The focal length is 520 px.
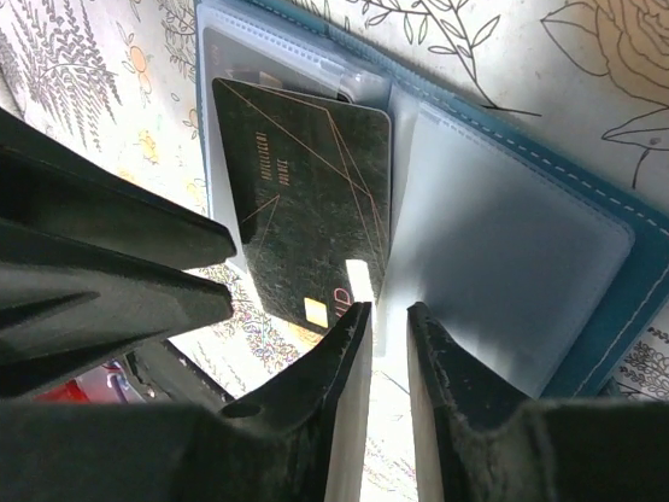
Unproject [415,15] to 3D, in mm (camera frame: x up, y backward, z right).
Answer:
(53, -115, 18)

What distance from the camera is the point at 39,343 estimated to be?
0.491 feet

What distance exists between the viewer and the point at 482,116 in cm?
11.1

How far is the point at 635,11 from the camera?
0.081 m

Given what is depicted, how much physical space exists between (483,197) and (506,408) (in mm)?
56

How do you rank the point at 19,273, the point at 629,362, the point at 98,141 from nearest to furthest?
the point at 629,362
the point at 19,273
the point at 98,141

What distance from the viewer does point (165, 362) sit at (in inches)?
15.75

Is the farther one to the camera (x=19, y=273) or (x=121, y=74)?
(x=121, y=74)

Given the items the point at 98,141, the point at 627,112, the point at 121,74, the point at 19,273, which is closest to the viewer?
the point at 627,112

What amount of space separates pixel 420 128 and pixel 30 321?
4.17 inches

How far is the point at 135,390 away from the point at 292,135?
434 millimetres

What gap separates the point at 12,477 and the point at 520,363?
11.3 cm

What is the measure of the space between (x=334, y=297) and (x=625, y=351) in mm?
88

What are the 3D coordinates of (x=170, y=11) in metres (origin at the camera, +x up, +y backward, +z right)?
(0.086, -0.192, -0.058)

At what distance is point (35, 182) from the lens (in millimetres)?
148

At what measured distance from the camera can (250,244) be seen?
0.589ft

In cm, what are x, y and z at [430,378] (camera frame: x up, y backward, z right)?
(-2.1, -8.7, 1.6)

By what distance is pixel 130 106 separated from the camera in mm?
256

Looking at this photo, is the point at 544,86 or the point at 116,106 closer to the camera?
the point at 544,86

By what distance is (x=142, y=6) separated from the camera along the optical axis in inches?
8.16

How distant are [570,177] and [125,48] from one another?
0.672 feet

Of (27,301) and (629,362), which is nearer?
(629,362)

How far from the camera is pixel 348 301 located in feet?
0.537
